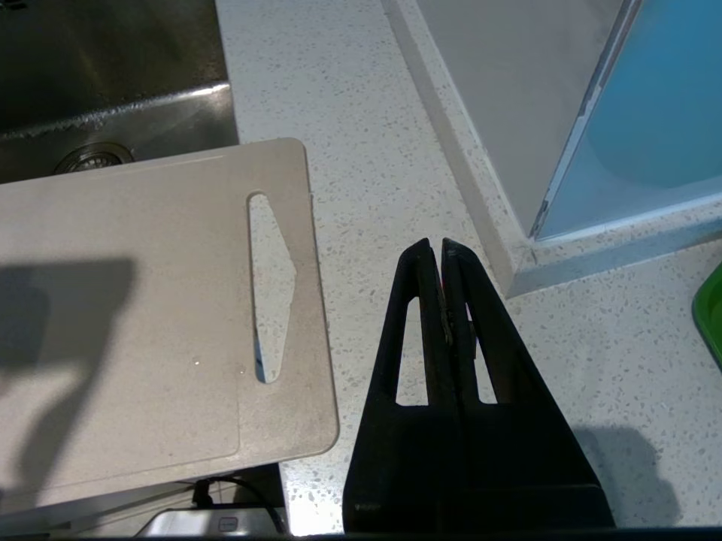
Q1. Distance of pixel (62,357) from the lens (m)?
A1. 0.360 m

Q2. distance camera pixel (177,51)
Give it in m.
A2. 0.711 m

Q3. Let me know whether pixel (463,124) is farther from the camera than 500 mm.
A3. nope

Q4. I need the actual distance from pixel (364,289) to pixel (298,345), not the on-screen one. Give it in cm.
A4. 6.4 cm

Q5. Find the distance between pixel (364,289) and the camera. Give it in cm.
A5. 37.0 cm

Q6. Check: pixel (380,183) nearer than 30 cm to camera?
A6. nope

